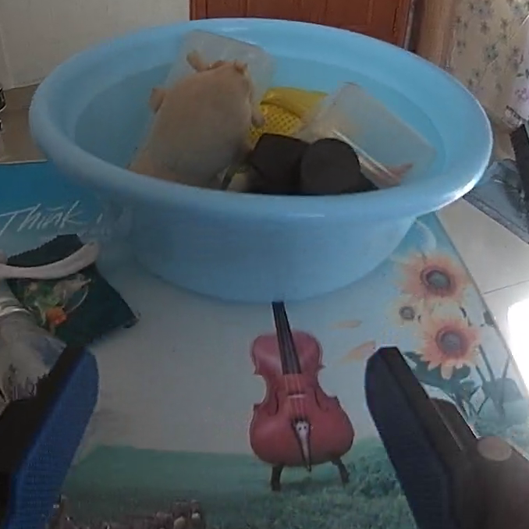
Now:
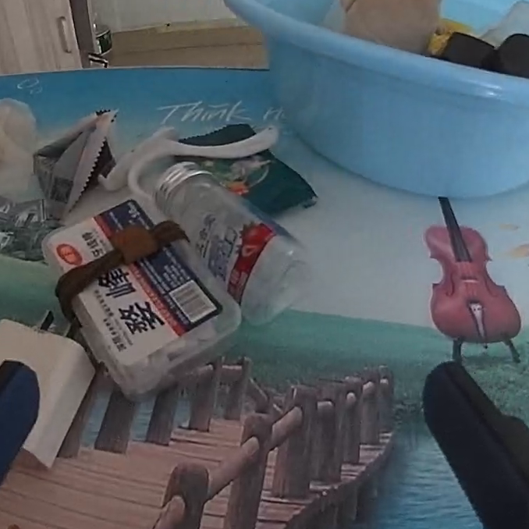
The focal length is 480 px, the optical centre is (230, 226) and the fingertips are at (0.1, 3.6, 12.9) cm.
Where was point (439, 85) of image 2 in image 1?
[229, 219]
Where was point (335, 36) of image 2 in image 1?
[119, 171]
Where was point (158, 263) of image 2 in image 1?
out of view
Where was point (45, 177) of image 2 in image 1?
out of view
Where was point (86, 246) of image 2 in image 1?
out of view
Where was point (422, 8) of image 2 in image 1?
[225, 111]
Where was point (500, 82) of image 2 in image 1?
[297, 206]
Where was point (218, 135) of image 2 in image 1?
[47, 249]
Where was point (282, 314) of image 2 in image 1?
[96, 451]
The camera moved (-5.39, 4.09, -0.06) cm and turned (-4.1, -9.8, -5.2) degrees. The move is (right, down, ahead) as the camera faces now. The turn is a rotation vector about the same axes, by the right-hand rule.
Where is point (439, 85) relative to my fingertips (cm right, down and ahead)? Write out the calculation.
Same point in image 1: (229, 219)
Lens distortion: too large to triangulate
Depth by eye: about 16.4 cm
Right of the camera: about 7.9 cm
Down from the camera: about -5.4 cm
Offset = (right, down, depth) - fingertips = (7.9, -5.4, 16.4) - (0.1, 3.6, 12.9) = (7.8, -9.0, 3.5) cm
Is that point where the fingertips would close? no
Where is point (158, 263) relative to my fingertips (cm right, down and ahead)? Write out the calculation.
Same point in image 1: out of view, so can't triangulate
Depth by eye: about 18.3 cm
Right of the camera = (x - centre x) * depth / focal length = (158 - 230) * 18.3 / 480 = -2.7 cm
Down from the camera = (y - centre y) * depth / focal length = (263 - 226) * 18.3 / 480 = 1.4 cm
Offset = (right, down, depth) - fingertips = (-2.7, 1.4, 18.3) - (0.1, 3.6, 12.9) = (-2.8, -2.2, 5.4) cm
Is that point where the fingertips would close? no
